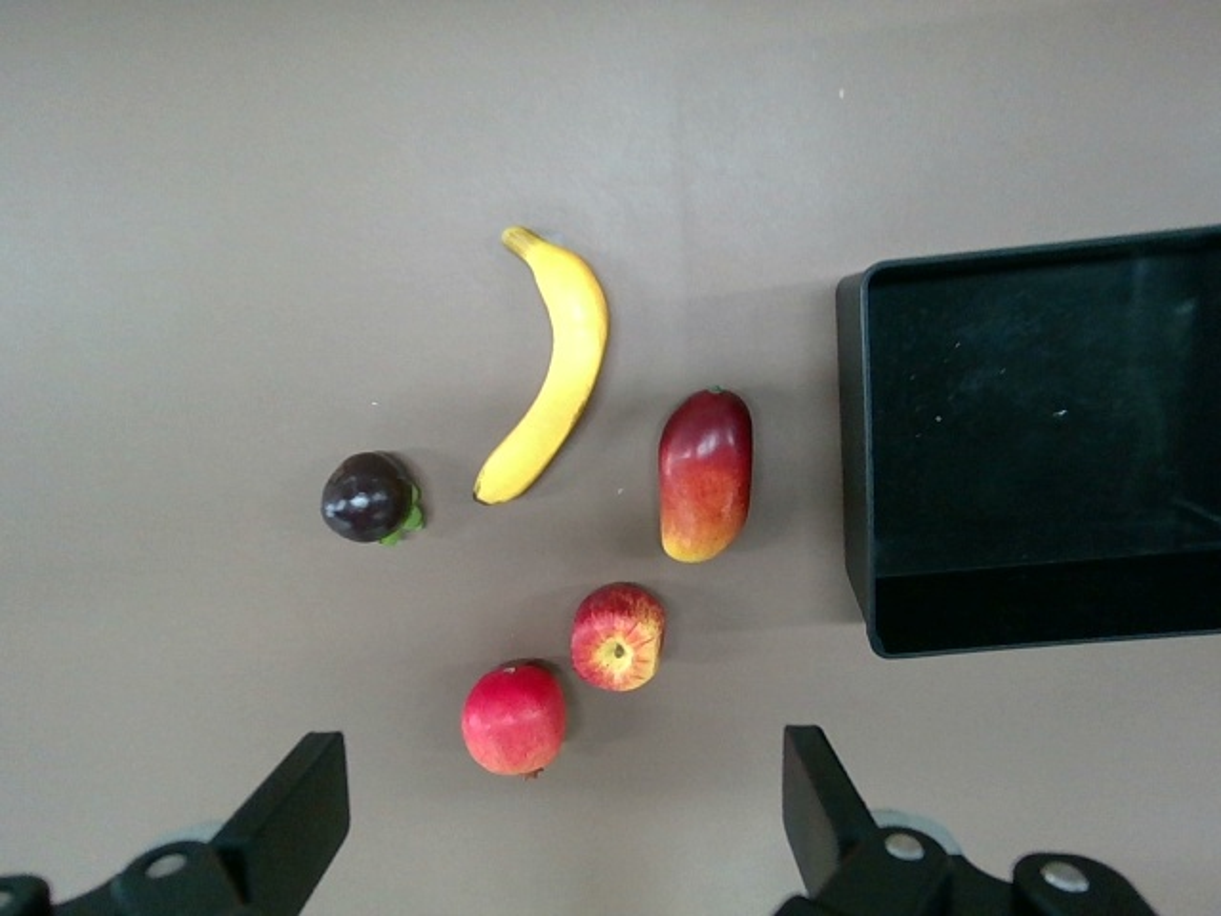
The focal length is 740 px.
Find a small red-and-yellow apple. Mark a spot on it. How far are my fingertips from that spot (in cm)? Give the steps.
Where the fingertips would meet: pixel (570, 746), depth: about 16.4 cm
Small red-and-yellow apple: pixel (620, 619), depth: about 50.8 cm
Ahead = object depth - fingertip depth = 50.8 - 16.4 = 34.4 cm
Right of the fingertips: about 1.3 cm
Down from the fingertips: about 4.3 cm
Total distance = sqrt(ahead^2 + right^2 + down^2) = sqrt(34.4^2 + 1.3^2 + 4.3^2) = 34.7 cm
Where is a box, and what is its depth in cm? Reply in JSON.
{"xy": [1033, 390], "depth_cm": 50.7}
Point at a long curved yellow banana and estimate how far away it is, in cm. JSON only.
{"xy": [575, 300], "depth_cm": 48.1}
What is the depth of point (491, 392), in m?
0.530
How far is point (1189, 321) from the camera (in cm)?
48.9
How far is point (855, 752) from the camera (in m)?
0.592
